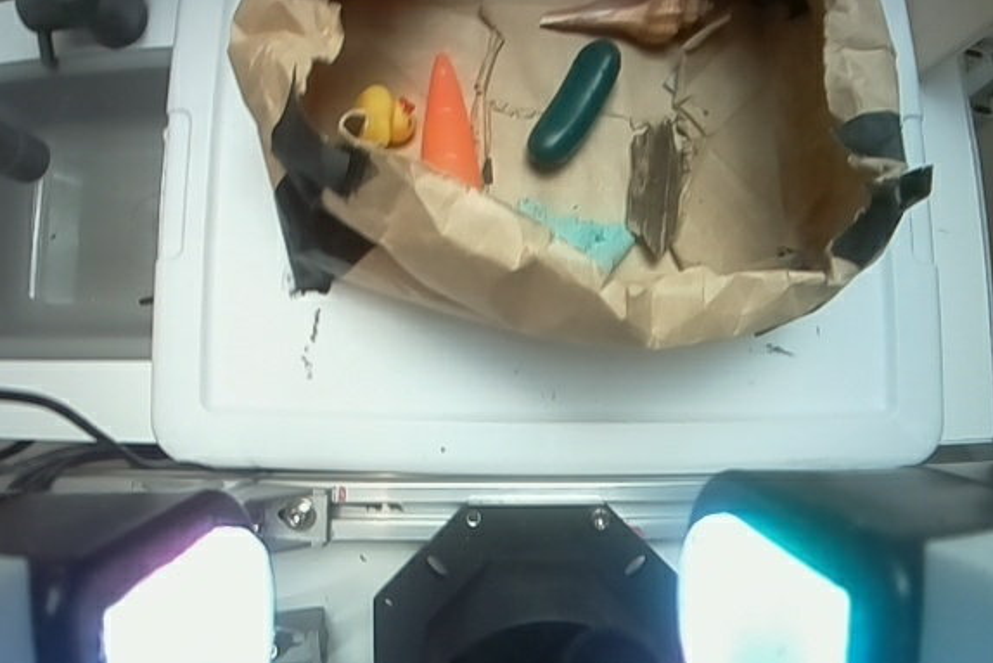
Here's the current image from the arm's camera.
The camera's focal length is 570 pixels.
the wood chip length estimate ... 7 cm.
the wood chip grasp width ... 3 cm.
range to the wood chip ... 30 cm.
